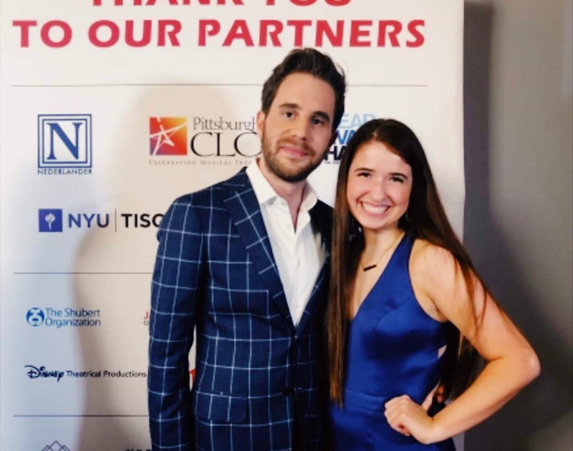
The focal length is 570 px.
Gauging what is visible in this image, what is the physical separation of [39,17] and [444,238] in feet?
4.89

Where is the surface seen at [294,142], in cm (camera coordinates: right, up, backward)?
(2, 22, -150)

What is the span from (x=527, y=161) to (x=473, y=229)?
1.02 feet

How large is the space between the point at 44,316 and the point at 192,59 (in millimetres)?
1006

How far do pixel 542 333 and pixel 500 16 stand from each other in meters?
1.17

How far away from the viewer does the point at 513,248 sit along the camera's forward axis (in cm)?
209

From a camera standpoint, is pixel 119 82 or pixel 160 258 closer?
pixel 160 258

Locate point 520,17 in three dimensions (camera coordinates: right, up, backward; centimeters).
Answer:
(84, 75, -204)

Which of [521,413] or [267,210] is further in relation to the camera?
[521,413]

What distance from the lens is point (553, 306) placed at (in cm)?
209

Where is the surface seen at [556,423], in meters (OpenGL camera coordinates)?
(0.99, -0.73, -2.09)

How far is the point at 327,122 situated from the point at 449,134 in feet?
1.63

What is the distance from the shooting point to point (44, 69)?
189cm

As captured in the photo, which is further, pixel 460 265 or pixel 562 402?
pixel 562 402

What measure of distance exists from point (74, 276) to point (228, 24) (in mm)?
991

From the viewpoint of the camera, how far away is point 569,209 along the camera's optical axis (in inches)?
82.0

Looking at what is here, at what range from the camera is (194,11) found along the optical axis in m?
1.87

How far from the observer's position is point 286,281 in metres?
1.46

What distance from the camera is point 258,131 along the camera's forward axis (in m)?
1.83

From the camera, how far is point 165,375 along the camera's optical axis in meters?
1.37

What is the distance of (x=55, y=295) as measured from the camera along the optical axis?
1932 millimetres
